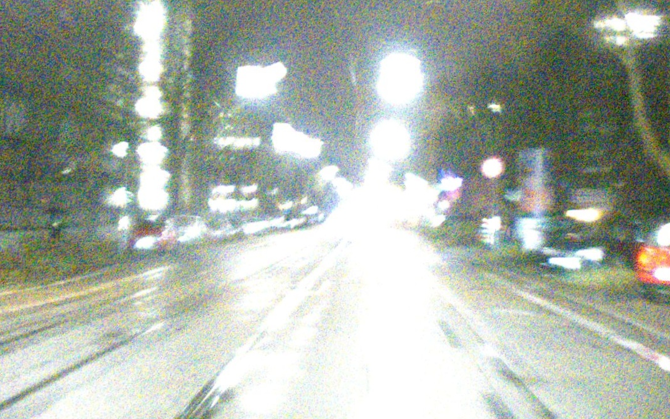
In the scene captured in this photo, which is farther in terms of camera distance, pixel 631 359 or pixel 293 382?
pixel 631 359

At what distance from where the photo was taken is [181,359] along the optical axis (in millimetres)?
10763

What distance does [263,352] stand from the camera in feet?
36.9

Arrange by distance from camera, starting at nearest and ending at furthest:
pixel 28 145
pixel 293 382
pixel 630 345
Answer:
1. pixel 293 382
2. pixel 630 345
3. pixel 28 145

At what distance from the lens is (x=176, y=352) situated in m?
11.2

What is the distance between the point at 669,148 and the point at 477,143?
13401mm

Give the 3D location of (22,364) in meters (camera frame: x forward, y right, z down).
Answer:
(10.55, -3.22, 1.53)

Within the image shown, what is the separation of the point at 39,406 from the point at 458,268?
1151 inches

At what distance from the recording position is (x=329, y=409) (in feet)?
26.5

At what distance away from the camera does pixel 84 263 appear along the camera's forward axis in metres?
30.6

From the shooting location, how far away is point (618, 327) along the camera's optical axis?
14.4m

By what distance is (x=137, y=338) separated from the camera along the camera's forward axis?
41.1 feet

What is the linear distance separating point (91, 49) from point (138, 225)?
7.11 m

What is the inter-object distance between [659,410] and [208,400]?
370 centimetres

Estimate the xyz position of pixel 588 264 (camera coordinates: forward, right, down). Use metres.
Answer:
(24.17, 6.18, 1.28)

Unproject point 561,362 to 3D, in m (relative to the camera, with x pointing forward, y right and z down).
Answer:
(10.73, 2.45, 1.57)

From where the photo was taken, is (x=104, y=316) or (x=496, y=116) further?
(x=496, y=116)

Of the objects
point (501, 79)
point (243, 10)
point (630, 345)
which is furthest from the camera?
point (243, 10)

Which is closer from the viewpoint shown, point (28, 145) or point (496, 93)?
point (496, 93)

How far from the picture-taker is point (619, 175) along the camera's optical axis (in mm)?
43793

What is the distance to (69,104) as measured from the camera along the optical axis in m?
32.6

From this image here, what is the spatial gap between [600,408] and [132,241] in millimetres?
35575

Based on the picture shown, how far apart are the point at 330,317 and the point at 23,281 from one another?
1304cm
